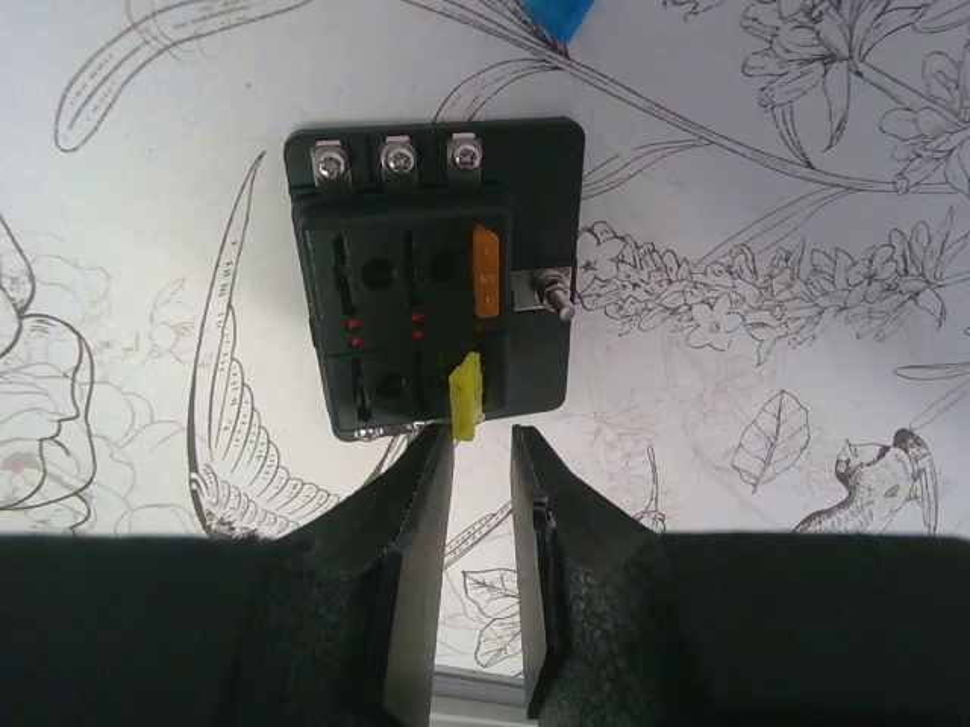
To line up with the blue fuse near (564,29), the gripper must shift right.
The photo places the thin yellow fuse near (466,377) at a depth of 13.5 cm.
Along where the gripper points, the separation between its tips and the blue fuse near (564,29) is 6.0 cm.
